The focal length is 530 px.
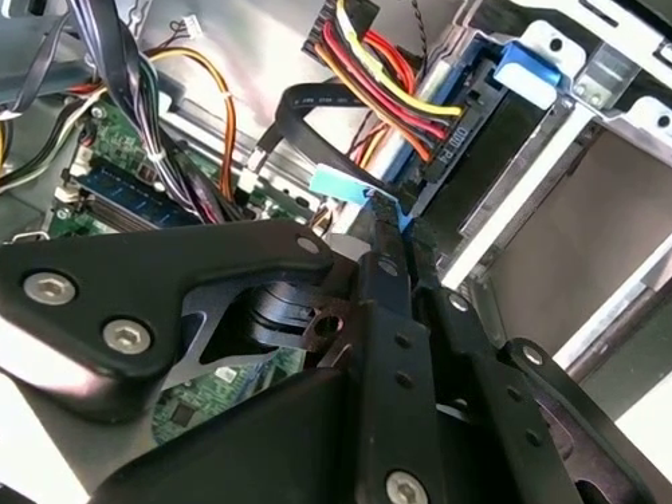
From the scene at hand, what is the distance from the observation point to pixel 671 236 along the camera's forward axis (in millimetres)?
143

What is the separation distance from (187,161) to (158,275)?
184 millimetres

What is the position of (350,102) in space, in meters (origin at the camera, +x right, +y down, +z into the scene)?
(0.005, -0.055, 0.197)

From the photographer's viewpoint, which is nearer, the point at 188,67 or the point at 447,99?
the point at 447,99

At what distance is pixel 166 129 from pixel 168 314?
263 millimetres

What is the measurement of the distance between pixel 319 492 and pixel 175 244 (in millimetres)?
49

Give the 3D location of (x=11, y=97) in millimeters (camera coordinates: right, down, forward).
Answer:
(-137, -65, 229)

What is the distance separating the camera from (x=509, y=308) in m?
0.268

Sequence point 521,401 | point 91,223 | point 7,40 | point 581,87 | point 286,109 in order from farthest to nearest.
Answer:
point 91,223 → point 7,40 → point 286,109 → point 581,87 → point 521,401

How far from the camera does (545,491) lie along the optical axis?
2.77 inches

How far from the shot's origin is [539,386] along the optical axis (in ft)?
0.347

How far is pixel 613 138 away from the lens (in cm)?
25.2

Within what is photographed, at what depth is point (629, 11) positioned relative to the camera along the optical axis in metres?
0.121

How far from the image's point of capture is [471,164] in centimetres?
15.6

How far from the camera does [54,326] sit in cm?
6.8

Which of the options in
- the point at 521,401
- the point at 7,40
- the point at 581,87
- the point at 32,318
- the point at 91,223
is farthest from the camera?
the point at 91,223

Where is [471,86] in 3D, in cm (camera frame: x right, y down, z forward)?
(3.8, -4.6, 14.8)

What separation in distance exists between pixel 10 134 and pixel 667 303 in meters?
0.325

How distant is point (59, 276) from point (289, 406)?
3.7 centimetres

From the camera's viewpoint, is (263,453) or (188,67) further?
(188,67)

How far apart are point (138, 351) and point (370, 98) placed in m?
0.108

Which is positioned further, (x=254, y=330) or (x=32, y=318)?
(x=254, y=330)

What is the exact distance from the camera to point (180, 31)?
0.296m
